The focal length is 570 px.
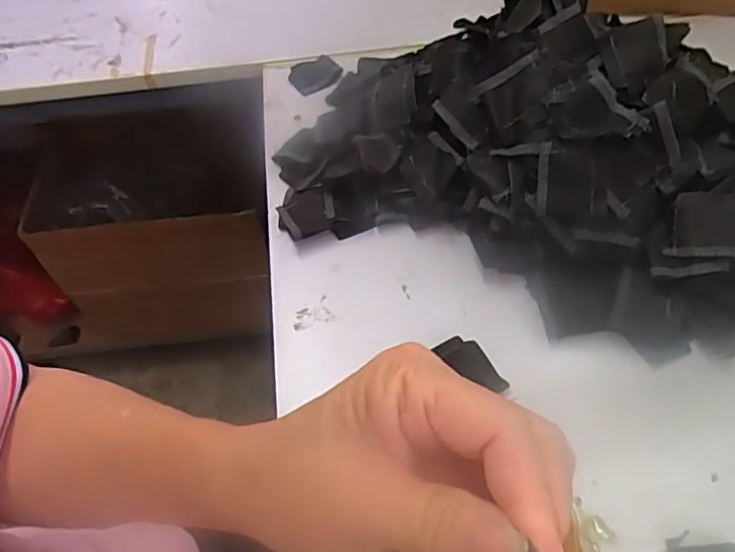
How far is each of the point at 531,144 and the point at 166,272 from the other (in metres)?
0.784

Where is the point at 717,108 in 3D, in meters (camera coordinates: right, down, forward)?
(0.270, -0.128, 0.449)

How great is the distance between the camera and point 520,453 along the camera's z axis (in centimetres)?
14.7

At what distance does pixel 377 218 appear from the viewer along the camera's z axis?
1.679 ft

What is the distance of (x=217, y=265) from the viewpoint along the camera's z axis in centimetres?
103.0

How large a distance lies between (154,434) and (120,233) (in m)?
0.802

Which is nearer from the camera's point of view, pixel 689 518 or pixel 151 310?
pixel 689 518

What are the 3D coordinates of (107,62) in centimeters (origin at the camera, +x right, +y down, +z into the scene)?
(-31.2, -25.4, 70.6)

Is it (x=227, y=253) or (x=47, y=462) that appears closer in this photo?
(x=47, y=462)

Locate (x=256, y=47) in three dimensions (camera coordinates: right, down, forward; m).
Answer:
(-0.158, -0.323, 0.839)

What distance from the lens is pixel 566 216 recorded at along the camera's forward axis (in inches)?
16.32

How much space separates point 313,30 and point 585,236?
2.247 ft

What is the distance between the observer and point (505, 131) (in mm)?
444

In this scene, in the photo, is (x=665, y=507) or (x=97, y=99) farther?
(x=97, y=99)

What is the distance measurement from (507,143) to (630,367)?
0.193 meters

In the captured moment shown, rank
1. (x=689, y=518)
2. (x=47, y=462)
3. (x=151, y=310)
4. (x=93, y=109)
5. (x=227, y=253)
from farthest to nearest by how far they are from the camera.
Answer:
1. (x=151, y=310)
2. (x=227, y=253)
3. (x=93, y=109)
4. (x=689, y=518)
5. (x=47, y=462)

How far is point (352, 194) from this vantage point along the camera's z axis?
1.704 ft

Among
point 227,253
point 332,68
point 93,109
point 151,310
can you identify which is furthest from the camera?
point 151,310

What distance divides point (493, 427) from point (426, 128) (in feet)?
1.319

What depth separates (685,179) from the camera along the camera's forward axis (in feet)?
1.406

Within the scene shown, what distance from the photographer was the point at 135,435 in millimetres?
239

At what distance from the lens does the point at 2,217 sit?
1237mm

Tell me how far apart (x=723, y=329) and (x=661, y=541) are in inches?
6.66
